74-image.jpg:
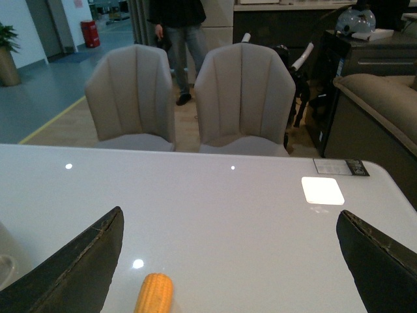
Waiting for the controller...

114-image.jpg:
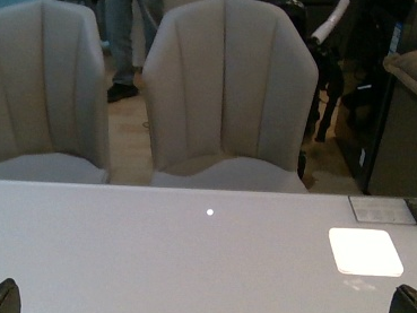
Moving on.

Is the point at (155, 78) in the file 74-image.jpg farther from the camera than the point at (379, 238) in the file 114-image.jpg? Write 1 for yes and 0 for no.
1
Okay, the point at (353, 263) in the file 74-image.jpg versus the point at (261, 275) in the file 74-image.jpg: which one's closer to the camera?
point at (353, 263) in the file 74-image.jpg
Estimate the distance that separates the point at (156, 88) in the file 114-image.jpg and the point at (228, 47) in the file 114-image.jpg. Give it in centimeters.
21.1
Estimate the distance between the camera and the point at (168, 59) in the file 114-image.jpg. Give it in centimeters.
110.9
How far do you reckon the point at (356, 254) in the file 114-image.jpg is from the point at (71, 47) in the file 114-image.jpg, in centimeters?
84.6
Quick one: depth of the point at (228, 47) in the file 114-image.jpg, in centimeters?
115.8
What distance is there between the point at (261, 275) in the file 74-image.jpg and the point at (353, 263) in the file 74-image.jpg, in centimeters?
41.1
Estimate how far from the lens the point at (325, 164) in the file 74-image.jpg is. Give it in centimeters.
73.7
